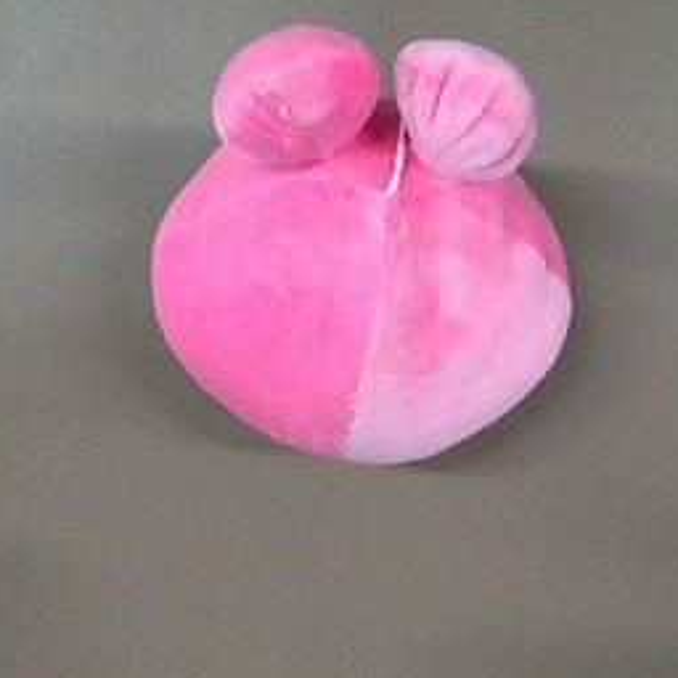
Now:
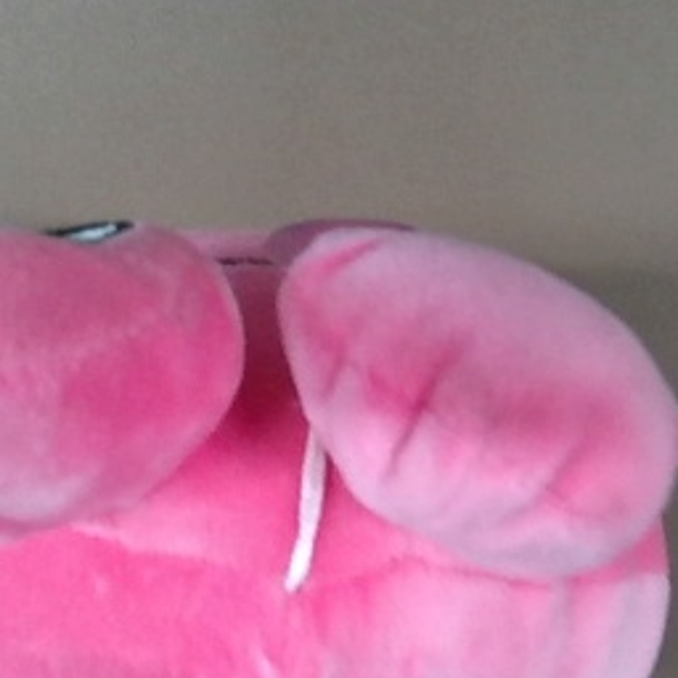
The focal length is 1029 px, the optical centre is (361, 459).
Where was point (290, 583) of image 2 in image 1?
[389, 192]
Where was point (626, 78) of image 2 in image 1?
[555, 59]
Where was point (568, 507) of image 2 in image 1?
[490, 119]
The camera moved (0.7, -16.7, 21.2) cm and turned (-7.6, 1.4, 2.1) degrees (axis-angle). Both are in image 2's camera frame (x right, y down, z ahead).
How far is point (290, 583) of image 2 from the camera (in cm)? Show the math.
Same point in image 1: (389, 192)
Lens distortion: small
With the camera's turn undone = (389, 192) rotated by (7.6, -1.4, -2.1) degrees = (352, 40)
Disparity in y = 40 - 583 = -543 px
Pixels from centre = 40 - 459 = -419 px
Depth = (focal length · move down - pixels from centre · move ahead) / disparity = (1029 · (-16.7) - (-419) · 21.2) / (-543) = (-17184.3 - (-8882.8)) / (-543) = -8301.5 / (-543) = 15.3 cm
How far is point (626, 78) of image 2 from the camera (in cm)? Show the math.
Same point in image 1: (555, 59)
Lens distortion: small
With the camera's turn undone = (555, 59) rotated by (7.6, -1.4, -2.1) degrees = (522, -113)
Disparity in y = -113 - 78 = -191 px
Pixels from centre = -113 - 459 = -572 px
Depth = (focal length · move down - pixels from centre · move ahead) / disparity = (1029 · (-16.7) - (-572) · 21.2) / (-191) = (-17184.3 - (-12126.4)) / (-191) = -5057.9 / (-191) = 26.5 cm
